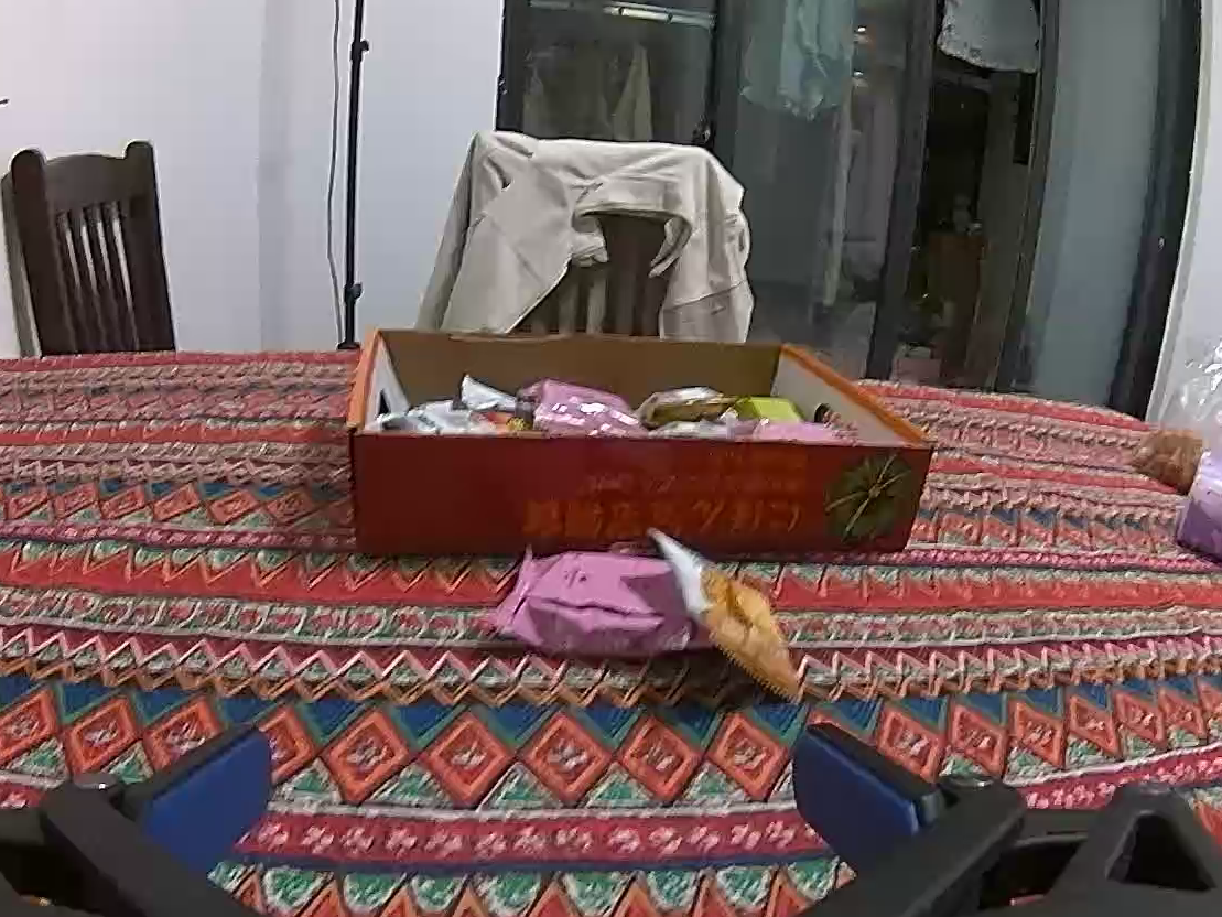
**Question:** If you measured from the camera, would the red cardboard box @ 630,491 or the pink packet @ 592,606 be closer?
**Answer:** the pink packet

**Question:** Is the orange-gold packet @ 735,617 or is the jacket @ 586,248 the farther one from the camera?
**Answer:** the jacket

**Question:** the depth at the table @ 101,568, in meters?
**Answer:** 0.385 meters

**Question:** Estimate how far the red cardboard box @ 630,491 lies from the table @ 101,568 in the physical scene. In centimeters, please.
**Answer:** 27.8 centimeters

